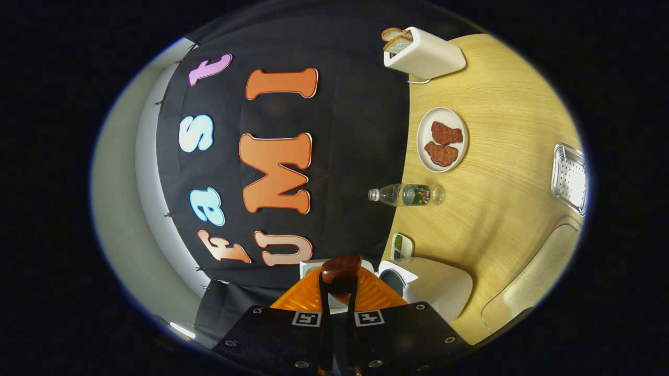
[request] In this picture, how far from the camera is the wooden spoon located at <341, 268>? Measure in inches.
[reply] 4.0
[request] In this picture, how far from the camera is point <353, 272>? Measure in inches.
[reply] 4.0
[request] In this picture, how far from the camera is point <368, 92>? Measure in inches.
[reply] 21.8
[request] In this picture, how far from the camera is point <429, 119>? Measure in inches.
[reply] 16.2
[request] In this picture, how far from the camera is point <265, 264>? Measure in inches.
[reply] 34.2
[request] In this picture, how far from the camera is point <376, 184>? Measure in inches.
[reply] 28.1
